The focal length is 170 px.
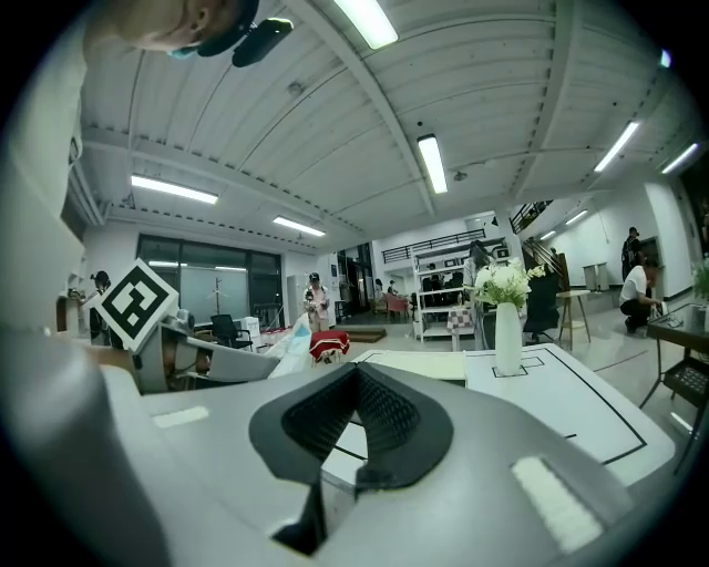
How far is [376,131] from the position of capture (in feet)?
4.92

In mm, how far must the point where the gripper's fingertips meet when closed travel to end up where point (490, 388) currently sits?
446

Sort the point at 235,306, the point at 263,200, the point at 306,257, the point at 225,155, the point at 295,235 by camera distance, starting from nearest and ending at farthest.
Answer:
the point at 225,155 → the point at 263,200 → the point at 235,306 → the point at 295,235 → the point at 306,257

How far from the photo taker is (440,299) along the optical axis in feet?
11.60

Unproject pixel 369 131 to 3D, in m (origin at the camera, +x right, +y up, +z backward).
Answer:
(0.134, 1.673, -1.493)

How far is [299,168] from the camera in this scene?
1.95 meters

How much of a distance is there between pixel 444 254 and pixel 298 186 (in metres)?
2.96

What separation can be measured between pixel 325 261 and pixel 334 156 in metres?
3.68

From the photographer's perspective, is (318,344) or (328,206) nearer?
(318,344)

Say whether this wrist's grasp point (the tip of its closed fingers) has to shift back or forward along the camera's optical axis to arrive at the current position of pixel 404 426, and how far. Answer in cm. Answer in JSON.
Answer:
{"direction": "back", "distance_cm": 3.8}

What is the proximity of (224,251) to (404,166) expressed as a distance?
420.4cm

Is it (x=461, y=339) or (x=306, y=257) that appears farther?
(x=306, y=257)

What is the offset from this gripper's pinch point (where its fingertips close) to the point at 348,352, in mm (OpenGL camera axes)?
(-167, -1330, -2998)

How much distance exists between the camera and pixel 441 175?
5.991ft

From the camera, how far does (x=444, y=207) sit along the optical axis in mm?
3314

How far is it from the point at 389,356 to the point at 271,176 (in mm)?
2620

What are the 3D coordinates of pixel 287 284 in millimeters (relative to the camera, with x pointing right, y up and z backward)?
(-1907, -68, -4375)

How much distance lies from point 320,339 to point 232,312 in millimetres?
3060

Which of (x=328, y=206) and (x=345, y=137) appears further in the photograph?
(x=328, y=206)

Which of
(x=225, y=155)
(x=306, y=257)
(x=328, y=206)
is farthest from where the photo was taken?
(x=306, y=257)

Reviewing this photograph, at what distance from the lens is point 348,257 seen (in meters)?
5.05

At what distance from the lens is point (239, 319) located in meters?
3.26

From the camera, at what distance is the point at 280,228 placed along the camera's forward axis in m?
3.62

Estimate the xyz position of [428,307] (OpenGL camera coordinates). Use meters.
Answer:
(1.548, -0.564, -3.487)

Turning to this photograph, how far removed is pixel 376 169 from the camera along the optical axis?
2.16 metres

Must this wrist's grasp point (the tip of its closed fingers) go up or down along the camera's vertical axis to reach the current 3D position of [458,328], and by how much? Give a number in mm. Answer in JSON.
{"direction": "down", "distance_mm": 494}

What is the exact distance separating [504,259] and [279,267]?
209.49 inches
